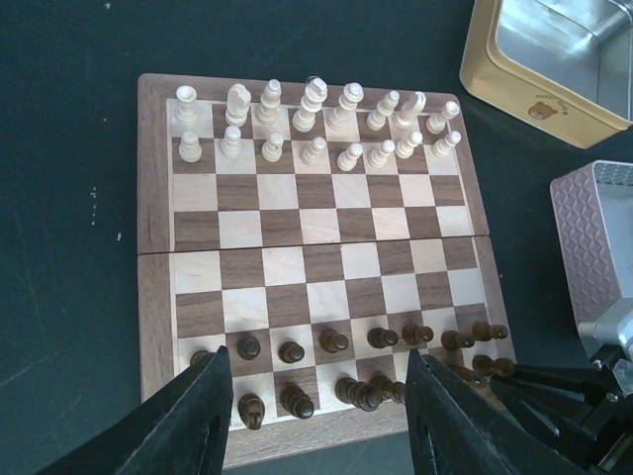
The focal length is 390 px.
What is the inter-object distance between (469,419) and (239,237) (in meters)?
0.239

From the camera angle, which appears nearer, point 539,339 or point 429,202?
point 429,202

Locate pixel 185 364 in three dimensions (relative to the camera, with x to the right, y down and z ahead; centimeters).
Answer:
(-8.7, 8.1, 25.3)

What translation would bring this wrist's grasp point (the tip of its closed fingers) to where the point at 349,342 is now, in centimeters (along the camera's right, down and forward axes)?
(2.3, 4.3, 19.2)

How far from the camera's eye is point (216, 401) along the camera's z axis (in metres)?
0.082

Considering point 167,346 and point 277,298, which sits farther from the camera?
point 277,298

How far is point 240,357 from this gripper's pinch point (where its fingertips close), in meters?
0.182

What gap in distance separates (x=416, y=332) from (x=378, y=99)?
0.678 feet

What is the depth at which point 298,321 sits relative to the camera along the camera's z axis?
0.280 meters

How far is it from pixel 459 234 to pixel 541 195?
142 millimetres

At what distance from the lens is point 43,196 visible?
0.277 metres

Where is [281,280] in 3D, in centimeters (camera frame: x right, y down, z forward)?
(-2.7, 2.9, 28.4)

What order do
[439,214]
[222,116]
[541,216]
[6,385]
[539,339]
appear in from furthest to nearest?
[541,216] > [539,339] > [439,214] > [222,116] > [6,385]

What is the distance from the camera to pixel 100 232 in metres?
0.281

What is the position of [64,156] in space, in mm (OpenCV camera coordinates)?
(-189, -62, 287)

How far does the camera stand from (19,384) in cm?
24.6

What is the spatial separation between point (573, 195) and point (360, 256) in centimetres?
24.5

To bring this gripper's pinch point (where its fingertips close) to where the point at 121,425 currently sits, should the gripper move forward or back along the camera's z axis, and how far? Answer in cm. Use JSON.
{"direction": "back", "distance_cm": 3.7}

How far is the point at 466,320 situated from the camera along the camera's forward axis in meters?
0.319

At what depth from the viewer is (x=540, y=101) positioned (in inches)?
15.65

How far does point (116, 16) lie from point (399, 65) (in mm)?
265

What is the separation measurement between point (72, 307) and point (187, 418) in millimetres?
247

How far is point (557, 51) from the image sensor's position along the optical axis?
475mm

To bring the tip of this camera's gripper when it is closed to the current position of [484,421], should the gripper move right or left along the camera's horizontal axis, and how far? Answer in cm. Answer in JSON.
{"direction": "right", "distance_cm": 2.5}

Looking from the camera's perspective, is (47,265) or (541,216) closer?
(47,265)

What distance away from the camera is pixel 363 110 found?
0.342 meters

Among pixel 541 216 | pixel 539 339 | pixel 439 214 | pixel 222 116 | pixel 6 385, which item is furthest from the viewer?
pixel 541 216
